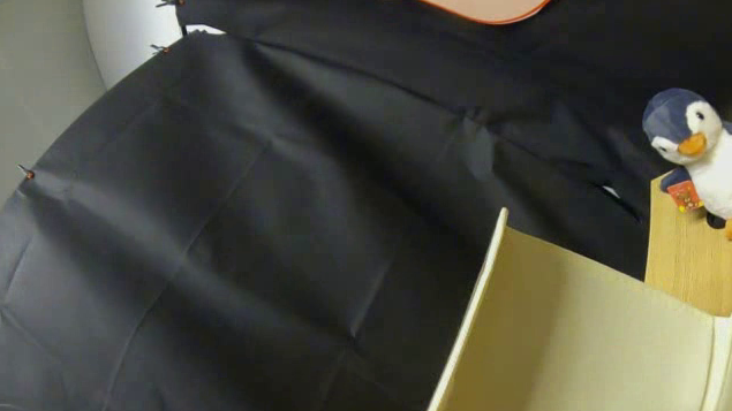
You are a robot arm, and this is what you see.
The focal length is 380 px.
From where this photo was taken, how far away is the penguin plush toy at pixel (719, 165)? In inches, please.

Somewhere near 11.3 in.

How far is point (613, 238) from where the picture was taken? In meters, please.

Roughly 0.746 m from the viewpoint.

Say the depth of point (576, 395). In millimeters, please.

Its depth is about 144 mm.

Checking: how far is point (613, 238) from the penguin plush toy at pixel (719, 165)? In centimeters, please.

I get 51.7 cm.

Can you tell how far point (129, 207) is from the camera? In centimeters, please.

About 69.6 cm.

